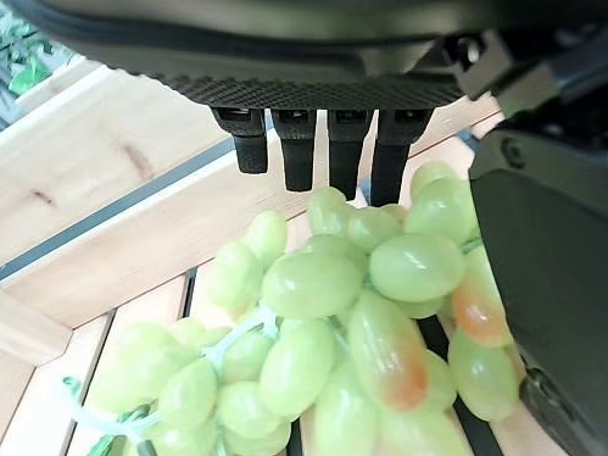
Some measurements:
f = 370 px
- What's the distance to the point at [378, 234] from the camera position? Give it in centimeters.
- Around 13.2cm.
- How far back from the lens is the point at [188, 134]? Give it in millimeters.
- Around 217mm.
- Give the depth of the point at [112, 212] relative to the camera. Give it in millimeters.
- Around 242mm.
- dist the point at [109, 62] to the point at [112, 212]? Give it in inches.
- Around 8.0in.
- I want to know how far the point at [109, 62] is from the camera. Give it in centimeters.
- Around 6.1cm.
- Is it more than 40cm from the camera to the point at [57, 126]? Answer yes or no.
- No.
